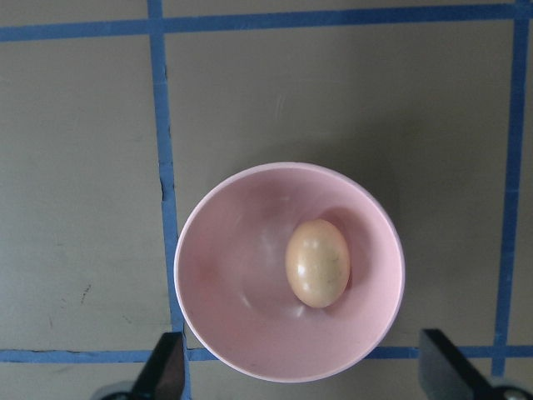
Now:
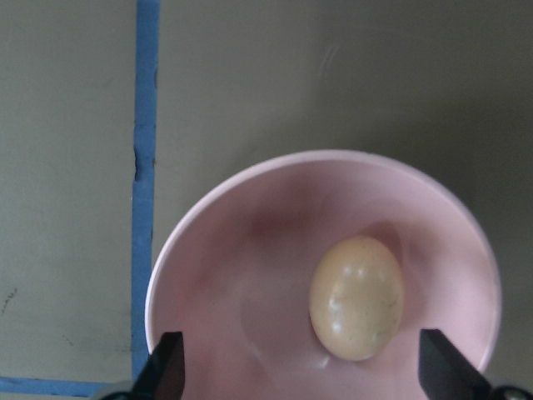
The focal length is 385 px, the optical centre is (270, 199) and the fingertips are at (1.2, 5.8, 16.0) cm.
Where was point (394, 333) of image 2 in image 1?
[345, 284]
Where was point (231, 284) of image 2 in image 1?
[234, 262]
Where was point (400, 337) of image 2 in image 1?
[355, 290]
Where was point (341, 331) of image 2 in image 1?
[306, 285]
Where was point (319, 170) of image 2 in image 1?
[278, 176]
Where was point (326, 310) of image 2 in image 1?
[296, 273]
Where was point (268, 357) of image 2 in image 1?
[263, 311]
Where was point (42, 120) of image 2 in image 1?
[99, 167]
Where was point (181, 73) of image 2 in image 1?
[186, 126]
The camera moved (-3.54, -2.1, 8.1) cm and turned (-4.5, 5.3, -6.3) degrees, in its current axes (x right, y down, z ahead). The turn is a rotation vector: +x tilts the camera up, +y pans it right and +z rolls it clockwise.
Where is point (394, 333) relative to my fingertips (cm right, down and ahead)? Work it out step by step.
Match in image 1: (345, 284)
Lens distortion: small
With the camera's turn undone = (345, 284) rotated by (4.5, -5.3, 6.3) degrees = (300, 257)
Shift in x = 300 - 394 = -94 px
Pixels from centre = 300 - 270 = 30 px
Depth = (focal length * move right - pixels from centre * move ahead) / shift = (385 * (-3.54) - 30 * 8.1) / (-94) = (-1362.9 - 243) / (-94) = -1605.9 / (-94) = 17.1 cm
Right of the camera = (x - centre x) * depth / focal length = (394 - 270) * 17.1 / 385 = 5.5 cm
Down from the camera = (y - centre y) * depth / focal length = (333 - 199) * 17.1 / 385 = 6.0 cm
Offset = (right, down, depth) - fingertips = (5.5, 6.0, 17.1) - (1.2, 5.8, 16.0) = (4.3, 0.2, 1.1) cm
Between the fingers? maybe
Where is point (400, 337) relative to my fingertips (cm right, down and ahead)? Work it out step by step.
Match in image 1: (355, 290)
Lens distortion: small
With the camera's turn undone = (355, 290) rotated by (4.5, -5.3, 6.3) degrees = (309, 264)
Shift in x = 309 - 400 = -91 px
Pixels from centre = 309 - 270 = 39 px
Depth = (focal length * move right - pixels from centre * move ahead) / shift = (385 * (-3.54) - 39 * 8.1) / (-91) = (-1362.9 - 315.9) / (-91) = -1678.8 / (-91) = 18.4 cm
Right of the camera = (x - centre x) * depth / focal length = (400 - 270) * 18.4 / 385 = 6.2 cm
Down from the camera = (y - centre y) * depth / focal length = (337 - 199) * 18.4 / 385 = 6.6 cm
Offset = (right, down, depth) - fingertips = (6.2, 6.6, 18.4) - (1.2, 5.8, 16.0) = (5.0, 0.8, 2.4) cm
Between the fingers? no
